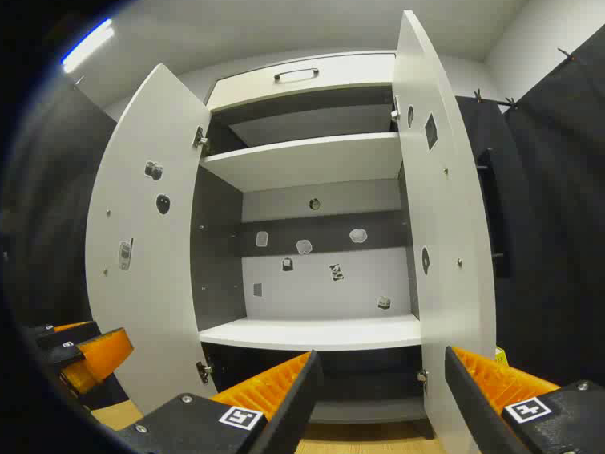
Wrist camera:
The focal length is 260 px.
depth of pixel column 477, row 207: 16.6 centimetres
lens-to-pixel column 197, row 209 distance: 60.3 centimetres
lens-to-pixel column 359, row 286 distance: 71.8 centimetres
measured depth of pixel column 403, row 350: 62.5 centimetres
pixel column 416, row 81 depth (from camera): 28.7 centimetres
